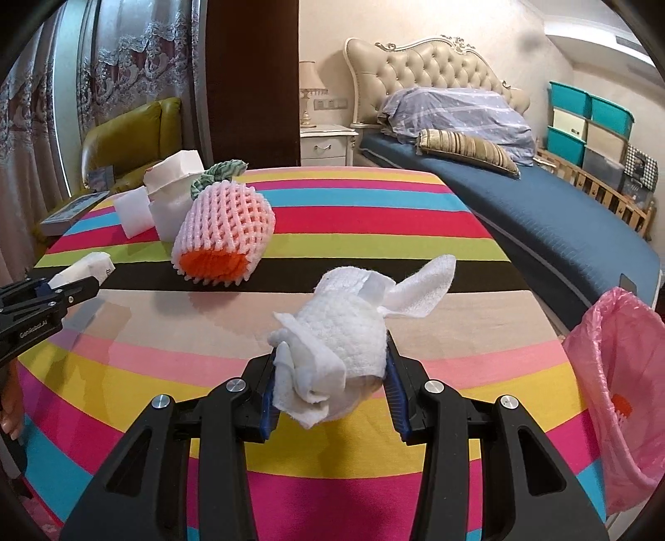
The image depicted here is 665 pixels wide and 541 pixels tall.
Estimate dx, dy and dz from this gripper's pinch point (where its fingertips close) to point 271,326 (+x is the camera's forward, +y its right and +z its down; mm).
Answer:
(41, -45, -1)

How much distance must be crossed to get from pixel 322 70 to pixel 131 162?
4.778ft

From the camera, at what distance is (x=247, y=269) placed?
0.604 feet

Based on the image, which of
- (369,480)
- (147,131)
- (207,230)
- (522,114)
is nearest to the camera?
(369,480)

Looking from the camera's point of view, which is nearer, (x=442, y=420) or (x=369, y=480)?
(x=442, y=420)

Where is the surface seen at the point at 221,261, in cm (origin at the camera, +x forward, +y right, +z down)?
(17.3, -8.2, -1.0)

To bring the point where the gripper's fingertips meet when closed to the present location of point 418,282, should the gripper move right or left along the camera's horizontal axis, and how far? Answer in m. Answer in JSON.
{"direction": "right", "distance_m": 0.043}

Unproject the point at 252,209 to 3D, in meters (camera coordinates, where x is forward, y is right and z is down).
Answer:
(0.188, -0.064, -0.050)

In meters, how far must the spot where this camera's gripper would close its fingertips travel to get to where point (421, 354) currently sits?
0.061

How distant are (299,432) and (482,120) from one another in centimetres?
194.6

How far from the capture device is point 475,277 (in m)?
0.211

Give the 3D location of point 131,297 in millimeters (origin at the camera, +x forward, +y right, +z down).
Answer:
(187, -193, 22)

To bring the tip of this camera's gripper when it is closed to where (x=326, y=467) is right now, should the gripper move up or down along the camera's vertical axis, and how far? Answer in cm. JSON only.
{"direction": "down", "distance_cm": 5.8}

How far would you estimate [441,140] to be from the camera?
42.52 inches

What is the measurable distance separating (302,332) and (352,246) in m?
0.162

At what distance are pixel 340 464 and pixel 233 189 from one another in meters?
0.201

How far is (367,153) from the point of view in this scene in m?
1.678

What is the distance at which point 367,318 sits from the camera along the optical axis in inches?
4.12

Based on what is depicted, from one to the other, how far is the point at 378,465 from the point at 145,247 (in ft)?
1.067

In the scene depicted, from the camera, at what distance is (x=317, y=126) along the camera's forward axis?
160.5cm

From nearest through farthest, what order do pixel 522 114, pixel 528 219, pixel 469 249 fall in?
pixel 469 249 < pixel 528 219 < pixel 522 114

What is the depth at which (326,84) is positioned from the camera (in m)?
1.522

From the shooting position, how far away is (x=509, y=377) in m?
0.132

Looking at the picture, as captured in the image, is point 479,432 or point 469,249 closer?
point 479,432

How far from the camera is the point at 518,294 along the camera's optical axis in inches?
7.62

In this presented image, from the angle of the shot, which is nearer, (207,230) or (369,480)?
(369,480)

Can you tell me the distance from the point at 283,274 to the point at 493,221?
32.37 inches
